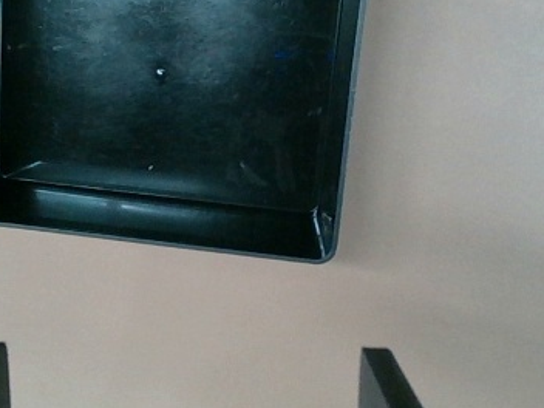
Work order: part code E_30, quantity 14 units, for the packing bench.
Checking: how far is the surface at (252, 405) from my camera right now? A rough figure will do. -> 0.60 meters
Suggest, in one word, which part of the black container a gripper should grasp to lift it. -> Rim
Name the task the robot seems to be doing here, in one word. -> Unclear
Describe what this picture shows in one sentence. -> A shallow black tray with nothing obvious inside lies on a plain pinkish-beige surface, with the dark tips of a gripper showing at the bottom edge.
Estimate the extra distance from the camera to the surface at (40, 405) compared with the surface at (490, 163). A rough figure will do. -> 0.08 meters
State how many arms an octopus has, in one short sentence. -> An octopus has eight arms.
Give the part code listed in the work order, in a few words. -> Part code E_30
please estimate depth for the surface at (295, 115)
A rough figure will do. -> 0.52 meters
